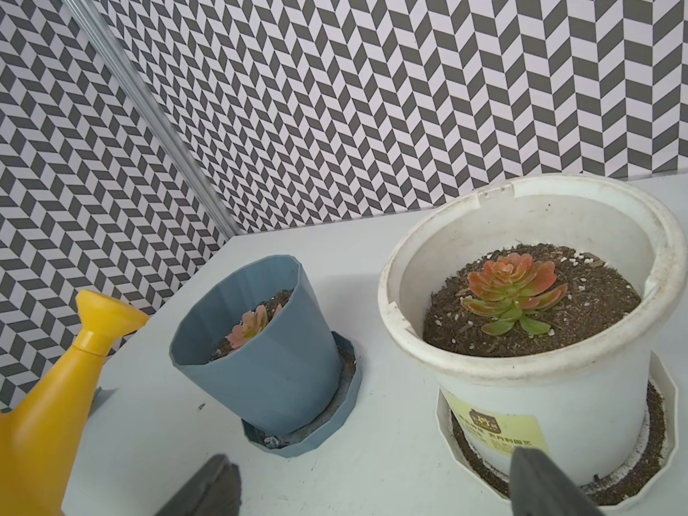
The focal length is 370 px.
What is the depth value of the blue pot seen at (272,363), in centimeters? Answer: around 29.9 centimeters
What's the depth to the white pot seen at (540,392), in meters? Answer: around 0.174 meters
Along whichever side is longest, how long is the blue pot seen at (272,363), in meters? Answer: around 0.186 meters
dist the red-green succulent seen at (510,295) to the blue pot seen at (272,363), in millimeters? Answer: around 185 millimeters
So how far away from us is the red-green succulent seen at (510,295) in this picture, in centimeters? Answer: around 24.0 centimeters
